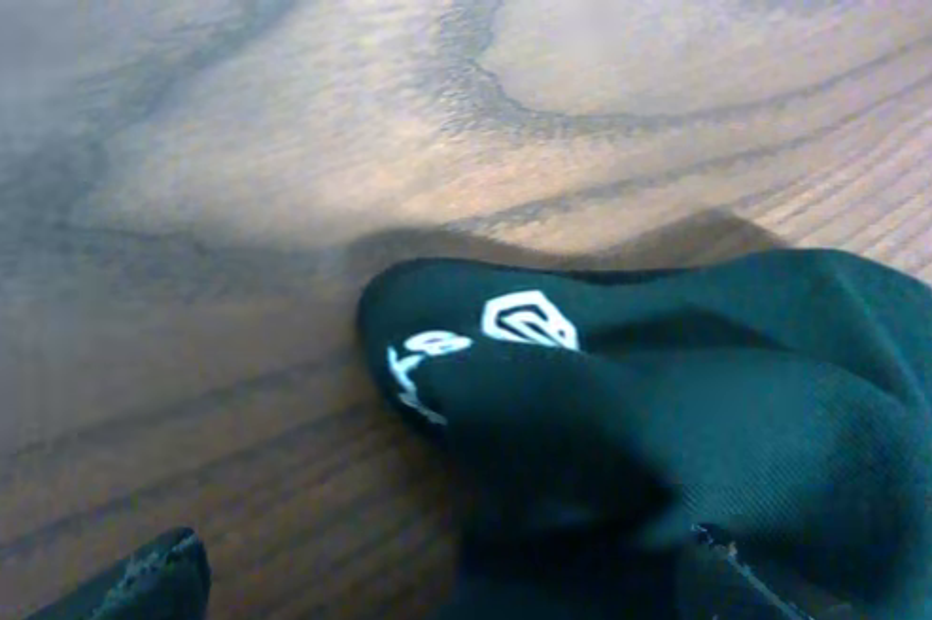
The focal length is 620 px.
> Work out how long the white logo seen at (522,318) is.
~17mm.
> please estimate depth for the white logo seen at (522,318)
~114mm.
